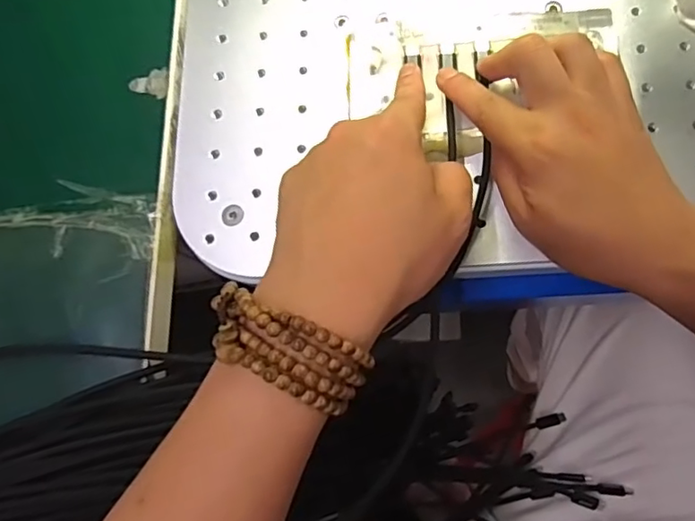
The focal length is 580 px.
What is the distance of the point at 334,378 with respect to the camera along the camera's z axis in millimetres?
216

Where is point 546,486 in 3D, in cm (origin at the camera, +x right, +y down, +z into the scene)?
(15.3, 17.3, 43.1)

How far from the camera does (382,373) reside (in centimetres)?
55.5

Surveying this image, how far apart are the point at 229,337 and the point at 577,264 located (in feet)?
0.512

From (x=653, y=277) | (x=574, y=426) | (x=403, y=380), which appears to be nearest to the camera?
(x=653, y=277)

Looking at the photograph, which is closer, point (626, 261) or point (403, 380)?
point (626, 261)

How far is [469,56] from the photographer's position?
308 mm

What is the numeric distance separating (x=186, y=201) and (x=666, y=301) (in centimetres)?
25.9

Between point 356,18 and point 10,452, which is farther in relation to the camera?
point 356,18

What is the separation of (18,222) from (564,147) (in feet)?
0.966

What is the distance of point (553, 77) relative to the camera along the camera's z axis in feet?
0.831

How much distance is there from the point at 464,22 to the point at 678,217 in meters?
0.164

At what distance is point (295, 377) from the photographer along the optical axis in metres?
0.212

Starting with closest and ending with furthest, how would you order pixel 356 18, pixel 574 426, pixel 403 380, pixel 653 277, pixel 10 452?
pixel 653 277 < pixel 10 452 < pixel 356 18 < pixel 574 426 < pixel 403 380

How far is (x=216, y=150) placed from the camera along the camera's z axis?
1.135 ft

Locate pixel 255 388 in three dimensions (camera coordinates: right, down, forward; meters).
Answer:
(-0.031, 0.045, 0.220)

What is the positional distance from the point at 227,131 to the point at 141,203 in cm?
6.1

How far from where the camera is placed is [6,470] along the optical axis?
0.299m

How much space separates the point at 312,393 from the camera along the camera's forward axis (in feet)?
0.699

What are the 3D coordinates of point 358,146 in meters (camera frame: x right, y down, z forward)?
(0.006, -0.048, 0.242)

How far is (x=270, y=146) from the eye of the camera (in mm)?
341

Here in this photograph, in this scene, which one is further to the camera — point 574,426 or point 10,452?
point 574,426

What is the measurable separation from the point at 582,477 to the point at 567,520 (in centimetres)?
3.3
